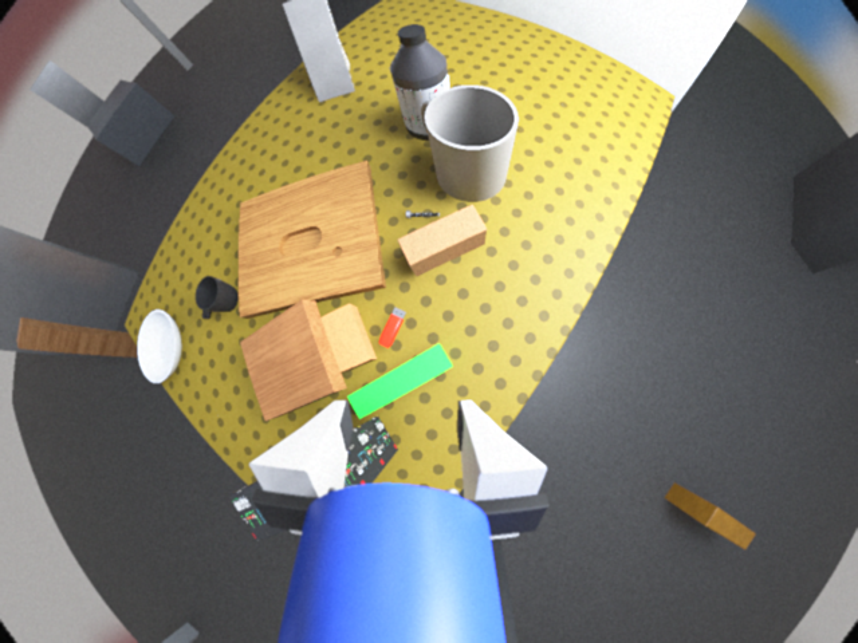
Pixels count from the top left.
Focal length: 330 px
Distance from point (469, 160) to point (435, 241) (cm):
9.5
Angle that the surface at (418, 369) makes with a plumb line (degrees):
90
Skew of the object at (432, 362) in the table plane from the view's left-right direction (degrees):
30
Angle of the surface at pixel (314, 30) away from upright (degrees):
26
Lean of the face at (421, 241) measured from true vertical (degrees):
90
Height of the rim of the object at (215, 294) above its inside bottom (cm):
4.5
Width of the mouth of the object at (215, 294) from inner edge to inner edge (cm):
4.6
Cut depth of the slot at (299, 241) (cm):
1.2
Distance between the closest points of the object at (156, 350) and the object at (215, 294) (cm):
7.7
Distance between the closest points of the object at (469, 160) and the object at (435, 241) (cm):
2.8
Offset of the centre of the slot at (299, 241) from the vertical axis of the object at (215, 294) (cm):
14.7
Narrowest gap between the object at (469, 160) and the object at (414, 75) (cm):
0.6
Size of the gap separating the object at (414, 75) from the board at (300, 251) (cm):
7.7
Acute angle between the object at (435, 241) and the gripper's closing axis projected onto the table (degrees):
24
